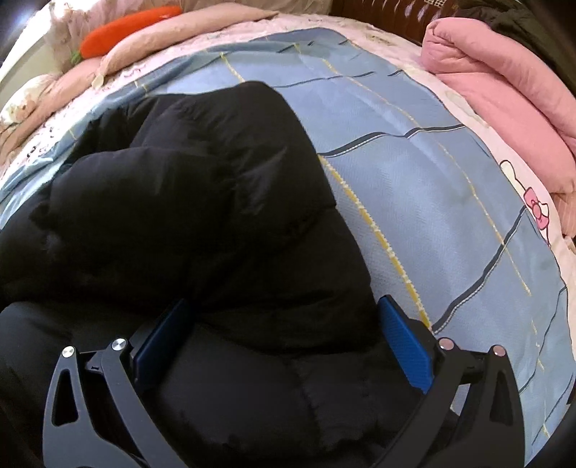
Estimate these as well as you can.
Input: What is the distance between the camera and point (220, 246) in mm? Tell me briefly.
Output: Depth: 94 mm.
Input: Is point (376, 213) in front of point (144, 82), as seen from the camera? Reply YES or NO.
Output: YES.
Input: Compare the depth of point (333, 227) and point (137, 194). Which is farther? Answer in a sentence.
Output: Point (333, 227) is more distant.
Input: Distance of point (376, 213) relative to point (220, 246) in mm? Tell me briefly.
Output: 115 mm
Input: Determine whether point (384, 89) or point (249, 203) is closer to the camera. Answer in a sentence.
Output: Point (249, 203) is closest.
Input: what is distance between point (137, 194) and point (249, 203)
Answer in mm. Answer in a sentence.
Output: My estimate is 50 mm.
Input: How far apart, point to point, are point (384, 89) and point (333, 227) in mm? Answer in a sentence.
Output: My estimate is 293 mm.
